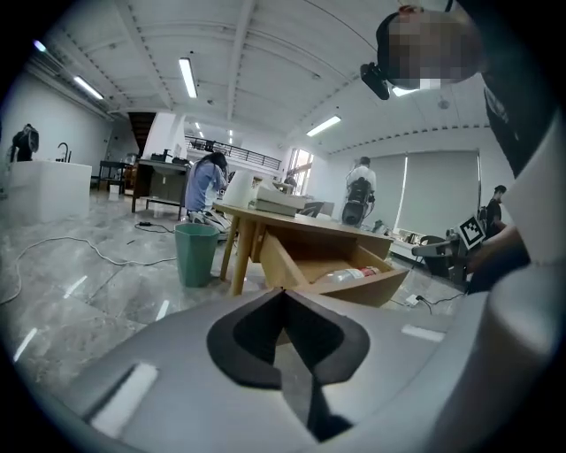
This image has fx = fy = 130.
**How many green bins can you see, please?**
There is one green bin.

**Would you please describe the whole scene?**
This is a wide fisheye view of a large, bright indoor workspace with a shiny grey floor and ceiling lights. A wooden table stands near the middle, and several people are around the room. Black gripper jaws are visible in the foreground.

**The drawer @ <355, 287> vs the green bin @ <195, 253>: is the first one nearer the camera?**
Yes.

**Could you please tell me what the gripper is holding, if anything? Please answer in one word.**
Nothing

